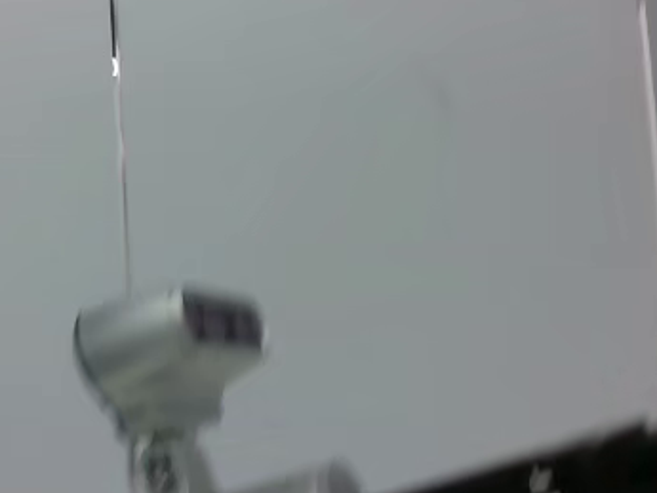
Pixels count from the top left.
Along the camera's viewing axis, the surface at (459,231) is 89.1 cm out.
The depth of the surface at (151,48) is 82.5 cm.
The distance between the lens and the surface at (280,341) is 85.2 cm.
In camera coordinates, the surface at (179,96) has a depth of 83.0 cm.
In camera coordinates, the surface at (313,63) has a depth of 85.6 cm.
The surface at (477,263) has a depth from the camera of 89.5 cm.
